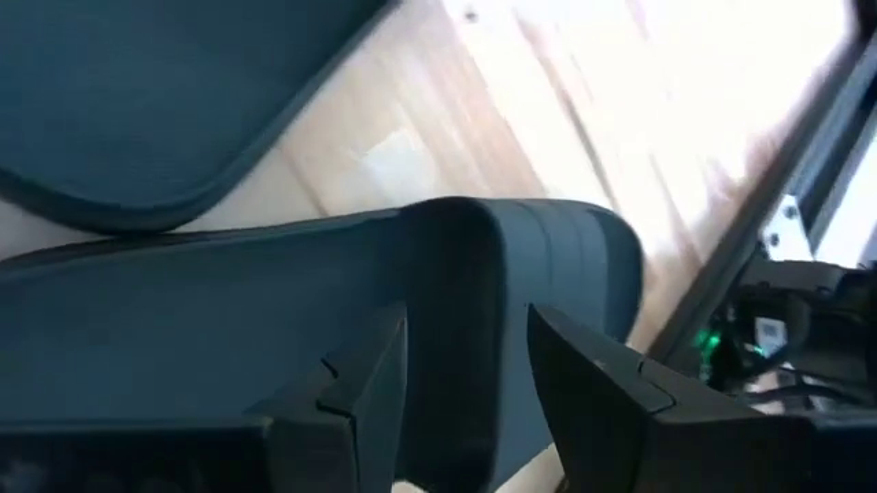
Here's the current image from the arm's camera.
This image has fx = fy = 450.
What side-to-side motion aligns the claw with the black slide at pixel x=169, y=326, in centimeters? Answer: Left 9.0 cm
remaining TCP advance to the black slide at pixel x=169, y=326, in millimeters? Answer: 20 mm
